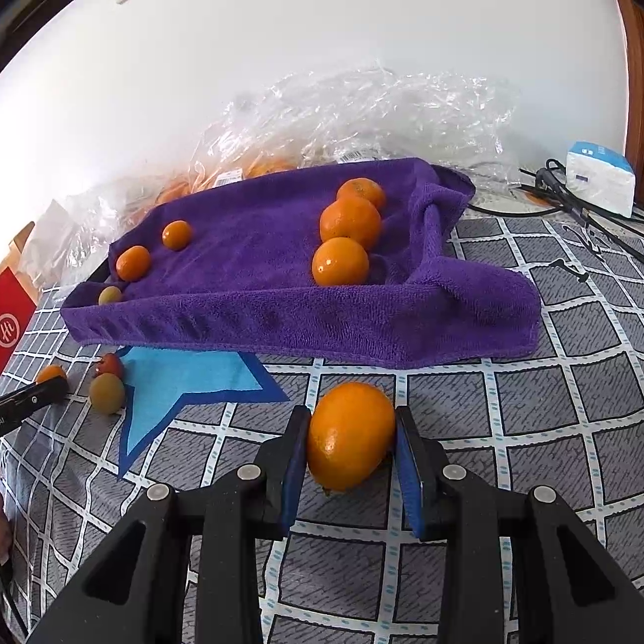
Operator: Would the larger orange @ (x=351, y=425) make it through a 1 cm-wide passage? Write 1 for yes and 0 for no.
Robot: 0
